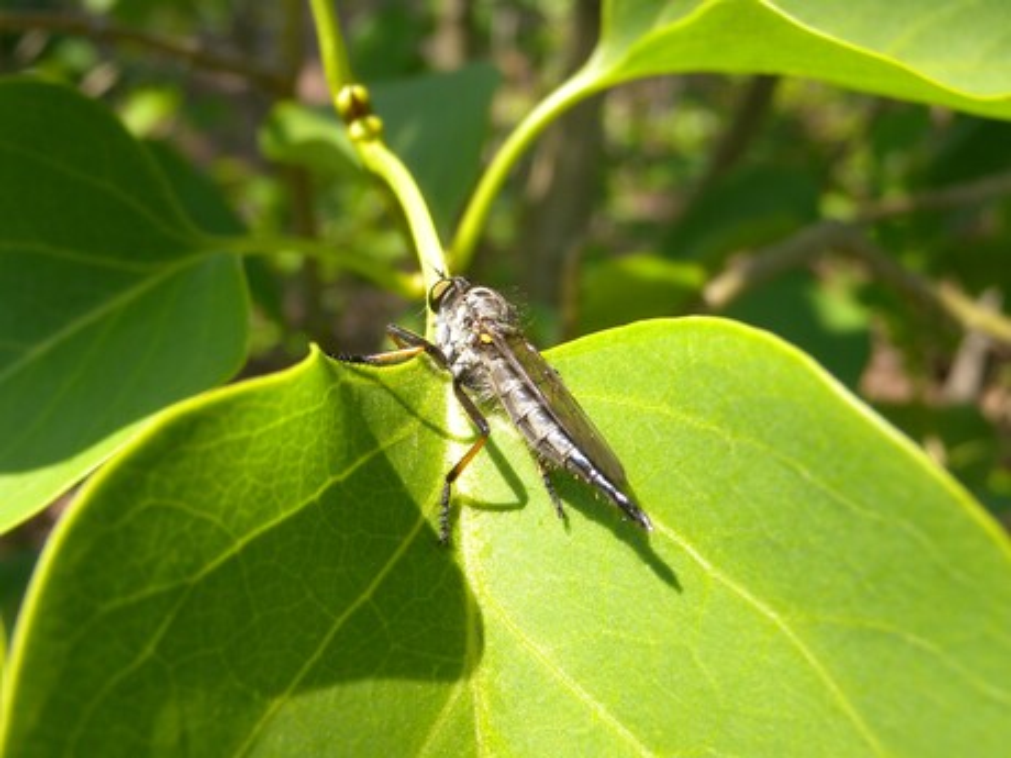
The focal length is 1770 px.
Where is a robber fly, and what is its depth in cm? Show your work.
Position in the image: (510, 387)
Edge pixels: (429, 291), (645, 528)
Span in pixels = √((645 - 429)² + (528 - 291)²) = 321 px
Physical span ≈ 1.5 cm
Depth = focal length · physical span / span in pixels = 1770 · 1.5 / 321 = 8.3 cm
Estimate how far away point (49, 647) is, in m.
0.062
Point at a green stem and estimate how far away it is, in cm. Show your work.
Position in the image: (510, 159)
Edge pixels: (449, 255), (583, 69)
Span in pixels = √((583 - 449)² + (255 - 69)²) = 229 px
Physical span ≈ 1.2 cm
Depth = focal length · physical span / span in pixels = 1770 · 1.2 / 229 = 9.3 cm
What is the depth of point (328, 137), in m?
0.113
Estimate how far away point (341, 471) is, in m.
0.073
